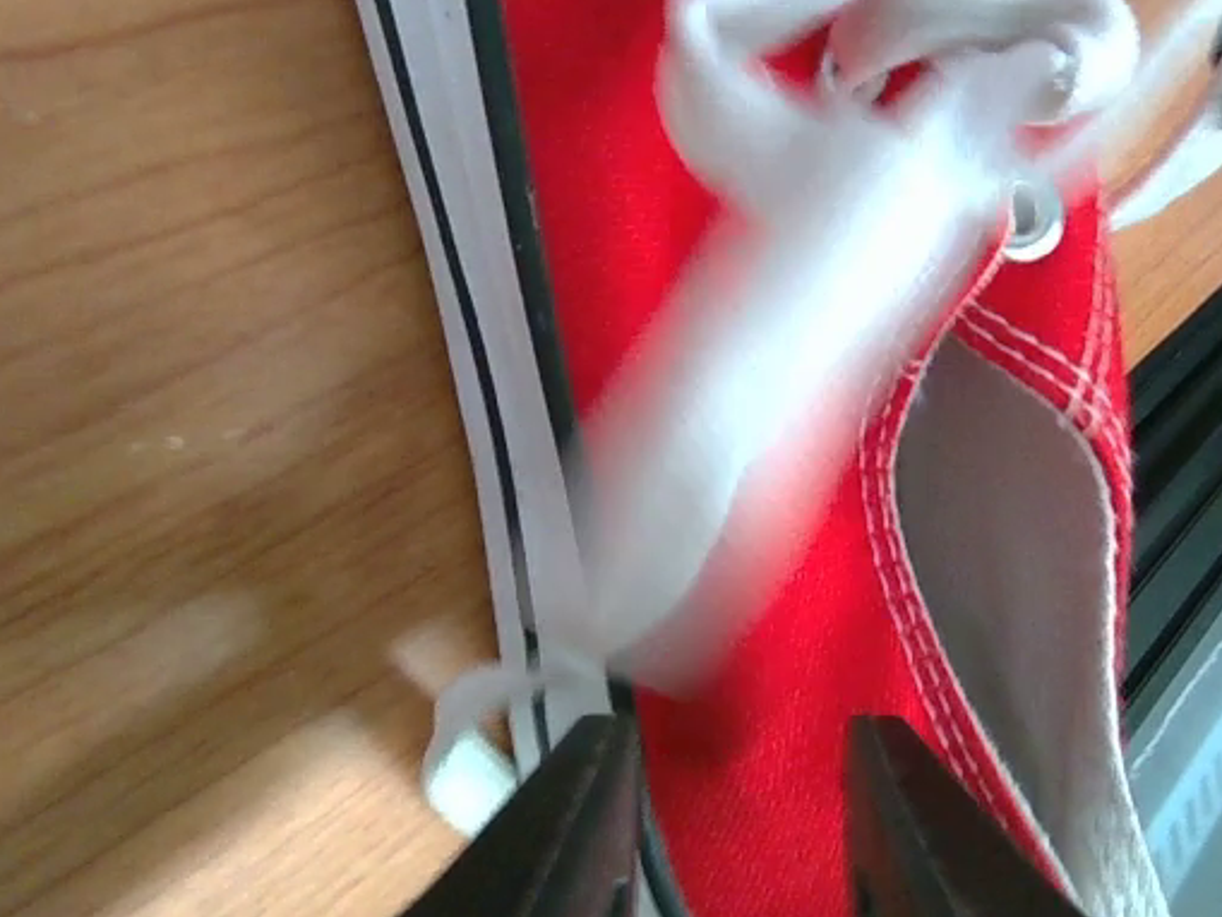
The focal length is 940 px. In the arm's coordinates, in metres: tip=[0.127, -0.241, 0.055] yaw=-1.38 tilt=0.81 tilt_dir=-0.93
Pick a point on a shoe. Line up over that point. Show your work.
Shoe: at (942, 584)
Where the gripper would land: (679, 737)
Gap right in the image ~ 0.039 m
Gap up in the image ~ 0.011 m
Image right, in the arm's axes = (cos(yaw), sin(yaw)) = (cos(-1.38), sin(-1.38)) = (0.190, -0.982)
Image up, in the arm's axes = (-sin(yaw), cos(yaw)) = (0.982, 0.190)
Move = gap right * image right + gap up * image up = 0.039 * (0.190, -0.982) + 0.011 * (0.982, 0.190) = (0.018, -0.036) m
New position = tip + move = (0.127, -0.241) + (0.018, -0.036) = (0.145, -0.277) m
Distance to move = sqrt(0.018**2 + (-0.036)**2) = 0.040 m
Already lined up (within 0.02 m)? 0.040 >= 0.02, so no
